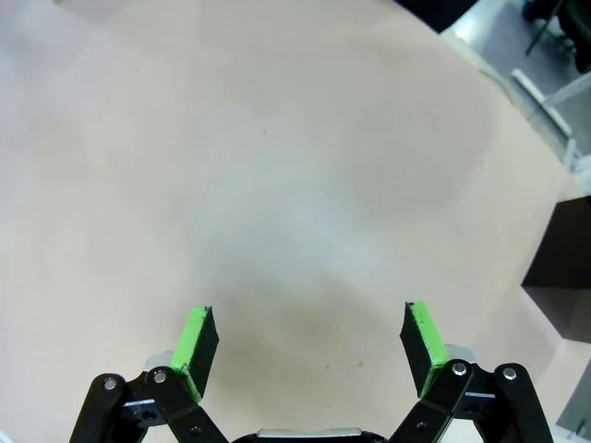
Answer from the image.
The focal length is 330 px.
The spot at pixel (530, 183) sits 28.9 centimetres from the camera.
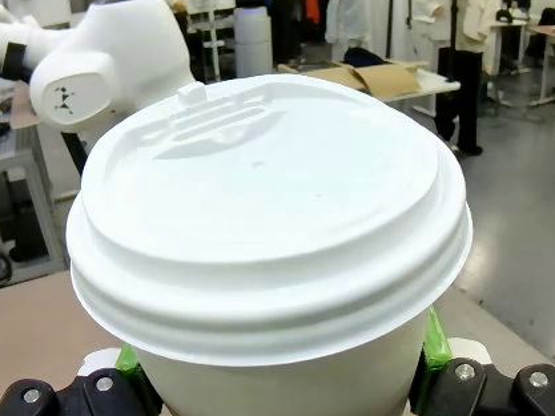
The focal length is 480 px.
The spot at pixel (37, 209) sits 207.9 centimetres from the camera.
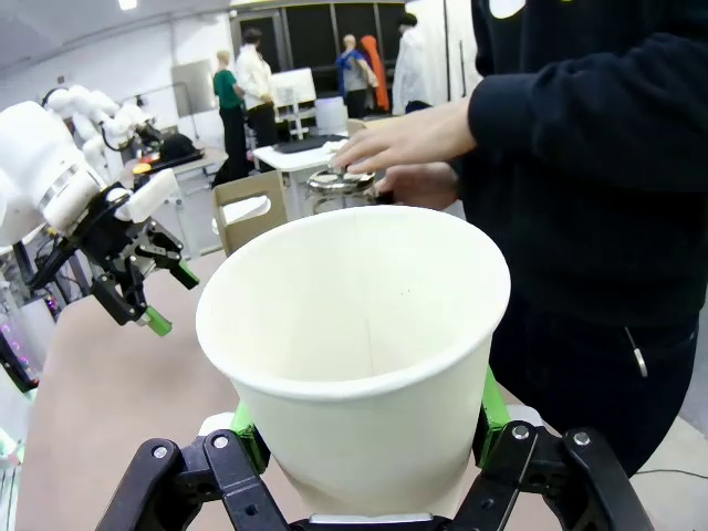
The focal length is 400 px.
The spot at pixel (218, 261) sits 81.0 centimetres from the camera.
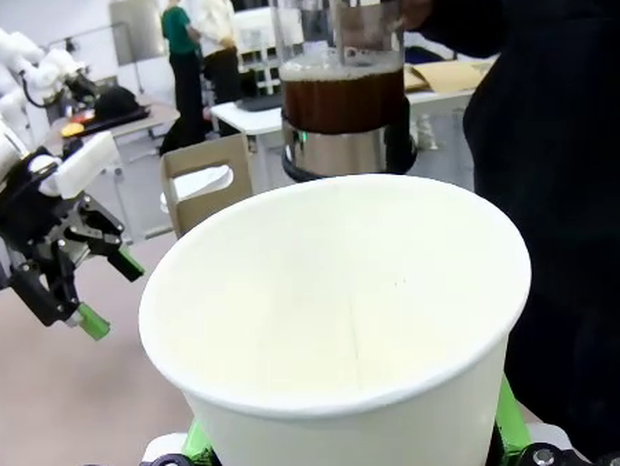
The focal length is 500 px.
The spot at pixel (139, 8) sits 553.1 centimetres from the camera.
